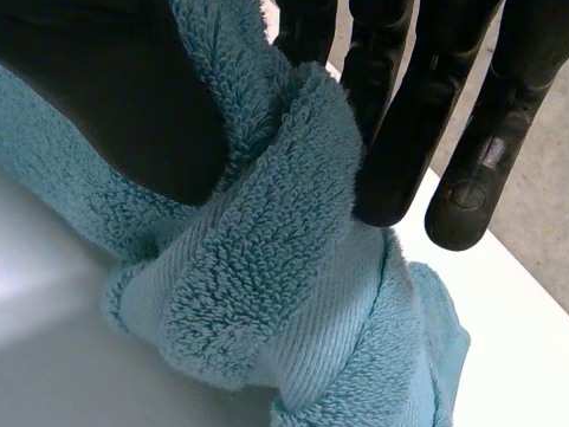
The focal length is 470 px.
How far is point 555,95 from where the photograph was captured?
59.5 cm

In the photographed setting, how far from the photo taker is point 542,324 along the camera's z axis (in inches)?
21.36

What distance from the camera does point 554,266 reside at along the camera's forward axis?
24.86 inches

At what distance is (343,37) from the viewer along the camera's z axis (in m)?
0.724

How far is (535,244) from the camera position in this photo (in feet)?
2.096

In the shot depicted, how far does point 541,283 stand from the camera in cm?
64.1

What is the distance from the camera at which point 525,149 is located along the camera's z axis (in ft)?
2.049
